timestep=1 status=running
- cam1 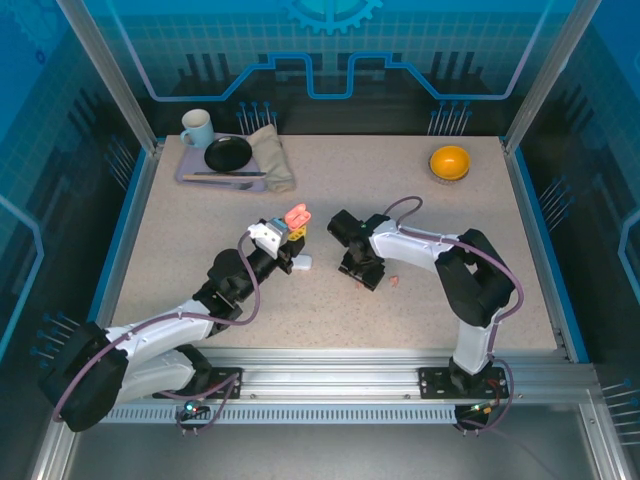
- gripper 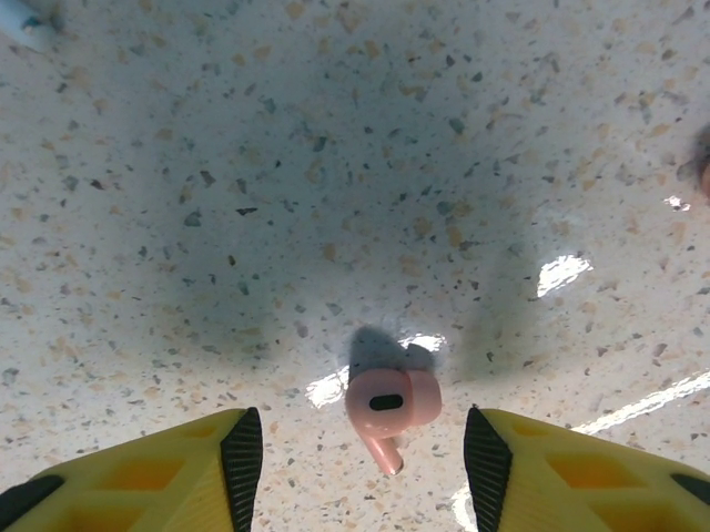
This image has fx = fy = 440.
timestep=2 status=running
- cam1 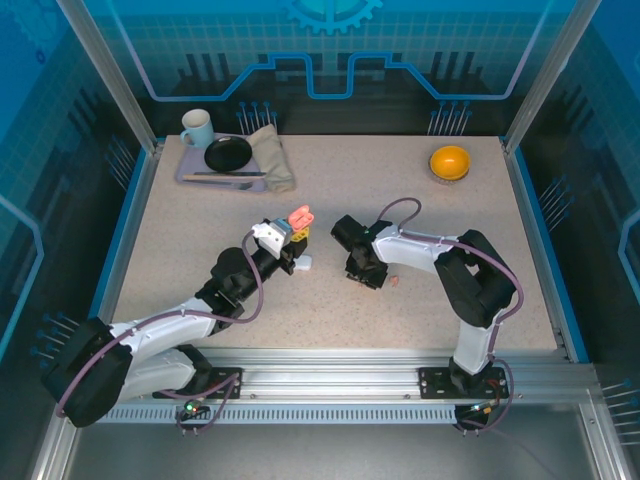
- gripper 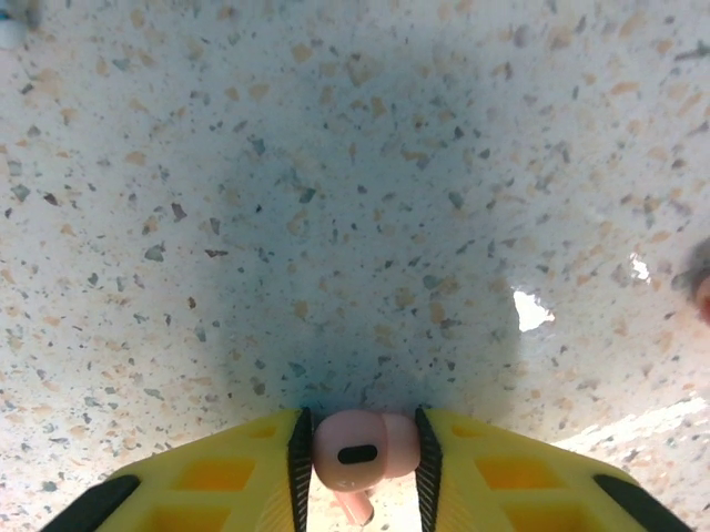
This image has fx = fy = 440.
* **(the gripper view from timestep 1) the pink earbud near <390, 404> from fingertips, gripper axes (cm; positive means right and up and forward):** (0.6, 0.5, 0.3)
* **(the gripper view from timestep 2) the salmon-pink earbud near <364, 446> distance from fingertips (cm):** 0.9
